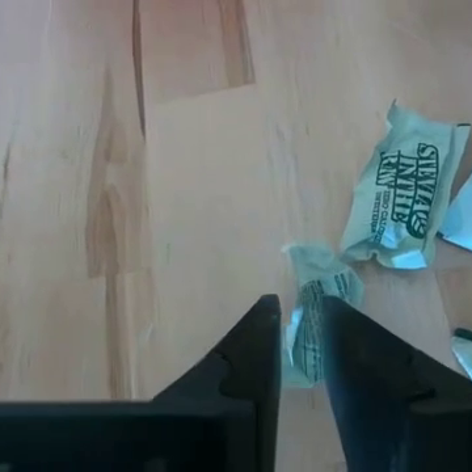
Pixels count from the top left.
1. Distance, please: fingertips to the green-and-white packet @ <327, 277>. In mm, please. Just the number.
23
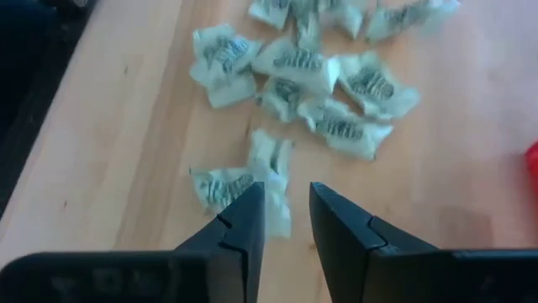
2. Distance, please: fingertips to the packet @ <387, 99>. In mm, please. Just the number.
97
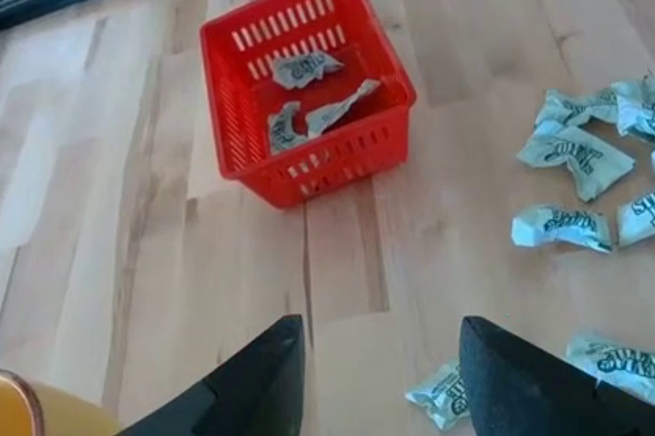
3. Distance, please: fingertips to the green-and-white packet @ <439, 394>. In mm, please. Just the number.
141
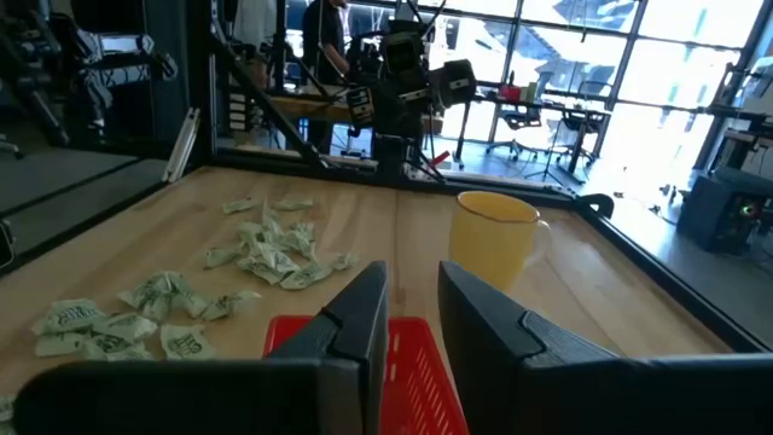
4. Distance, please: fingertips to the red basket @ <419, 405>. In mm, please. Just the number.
189
